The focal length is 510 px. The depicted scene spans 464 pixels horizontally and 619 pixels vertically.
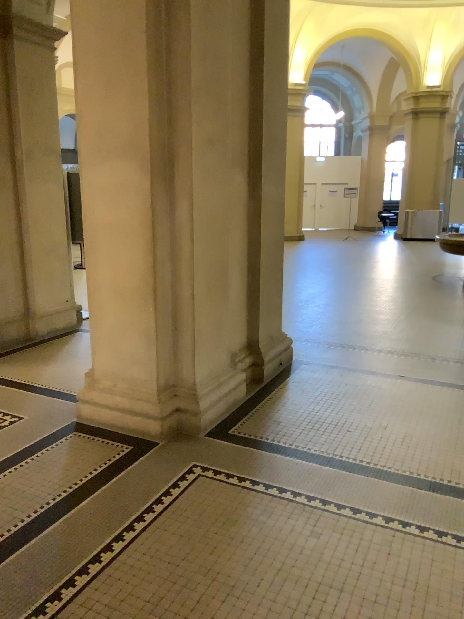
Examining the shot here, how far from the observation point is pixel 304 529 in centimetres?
240

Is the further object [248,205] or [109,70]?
[248,205]

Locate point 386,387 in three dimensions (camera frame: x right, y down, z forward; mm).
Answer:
(1263, 683, 4156)

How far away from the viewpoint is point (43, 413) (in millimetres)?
3656

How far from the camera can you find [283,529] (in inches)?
94.6

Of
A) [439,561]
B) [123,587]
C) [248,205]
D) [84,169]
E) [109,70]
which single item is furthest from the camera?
[248,205]

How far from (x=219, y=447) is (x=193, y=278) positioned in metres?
1.10

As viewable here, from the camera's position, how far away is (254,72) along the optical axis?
3943 millimetres

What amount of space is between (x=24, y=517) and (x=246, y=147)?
2955mm

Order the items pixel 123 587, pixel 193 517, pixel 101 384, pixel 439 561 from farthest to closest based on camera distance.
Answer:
pixel 101 384 > pixel 193 517 > pixel 439 561 > pixel 123 587

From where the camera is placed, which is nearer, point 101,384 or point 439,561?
point 439,561

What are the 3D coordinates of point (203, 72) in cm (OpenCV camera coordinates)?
(-17, -143, 317)

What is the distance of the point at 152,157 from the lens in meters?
3.16

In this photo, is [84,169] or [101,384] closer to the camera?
[84,169]

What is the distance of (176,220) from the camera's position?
3.30 meters

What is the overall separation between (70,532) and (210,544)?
66cm

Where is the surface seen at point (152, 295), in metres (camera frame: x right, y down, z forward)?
(-0.51, -0.05, 3.30)

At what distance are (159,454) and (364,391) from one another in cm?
179

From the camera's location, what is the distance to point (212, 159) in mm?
3449

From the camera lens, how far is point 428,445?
3188 millimetres

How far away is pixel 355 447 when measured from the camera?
3174 millimetres

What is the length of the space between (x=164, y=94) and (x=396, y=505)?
2.67 metres

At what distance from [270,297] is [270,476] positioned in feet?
6.50
